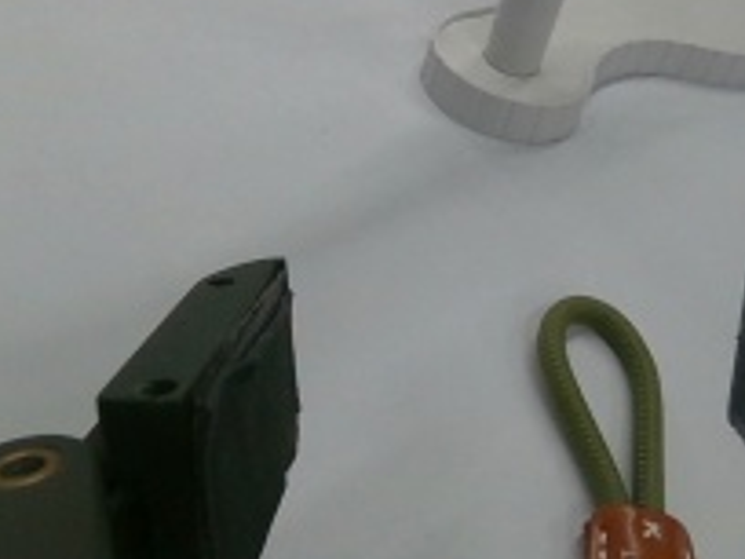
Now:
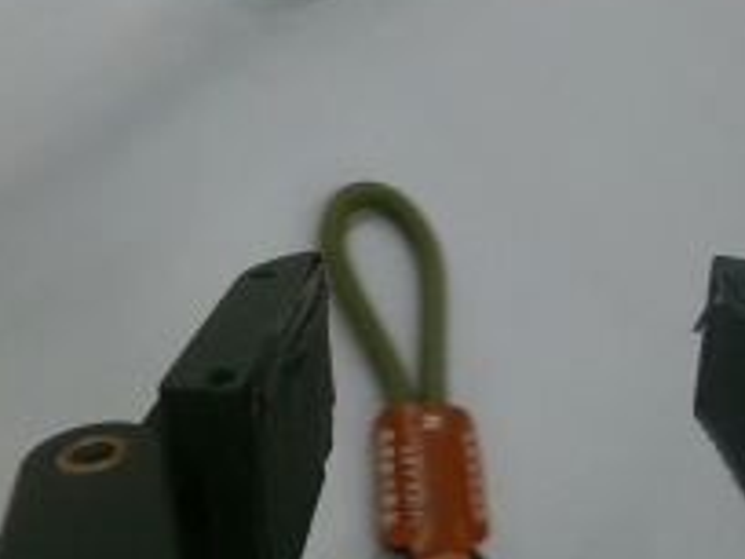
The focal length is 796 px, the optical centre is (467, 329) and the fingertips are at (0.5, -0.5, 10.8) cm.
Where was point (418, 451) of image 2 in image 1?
[636, 557]
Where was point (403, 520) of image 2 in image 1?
out of view
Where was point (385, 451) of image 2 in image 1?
[599, 554]
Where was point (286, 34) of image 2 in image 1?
[514, 174]
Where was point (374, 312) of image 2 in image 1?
[587, 416]
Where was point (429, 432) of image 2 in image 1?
[648, 540]
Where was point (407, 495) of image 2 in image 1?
out of view
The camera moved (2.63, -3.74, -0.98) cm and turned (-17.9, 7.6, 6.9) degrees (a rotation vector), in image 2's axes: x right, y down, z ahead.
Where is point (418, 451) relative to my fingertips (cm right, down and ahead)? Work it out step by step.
In image 1: (636, 557)
Lens distortion: small
Corrected for the turn = (636, 557) rotated by (17.9, -7.6, -6.9) degrees = (534, 286)
Disparity in y = 286 − 451 = -165 px
Pixels from centre = 286 − 329 = -43 px
Depth = (focal length × move down − pixels from centre × move ahead) / disparity = (796 × (-3.74) − (-43) × (-0.98)) / (-165) = (-2977.04 − 42.14) / (-165) = -3019.18 / (-165) = 18.3 cm
Right of the camera = (x − centre x) × depth / focal length = (418 − 467) × 18.3 / 796 = -1.1 cm
Down from the camera = (y − centre y) × depth / focal length = (451 − 329) × 18.3 / 796 = 2.8 cm
Offset = (right, down, depth) − fingertips = (-1.1, 2.8, 18.3) − (0.5, -0.5, 10.8) = (-1.6, 3.3, 7.5) cm
Would the fingertips close on that exact spot? no
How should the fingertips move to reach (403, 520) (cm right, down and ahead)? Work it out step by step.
In image 1: out of view, so can't triangulate
Depth ≈ 17.8 cm
Right of the camera = (x − centre x) × depth / focal length = (403 − 467) × 17.8 / 796 = -1.4 cm
Down from the camera = (y − centre y) × depth / focal length = (520 − 329) × 17.8 / 796 = 4.3 cm
Offset = (right, down, depth) − fingertips = (-1.4, 4.3, 17.8) − (0.5, -0.5, 10.8) = (-1.9, 4.8, 7.0) cm
Would the fingertips close on that exact spot? no
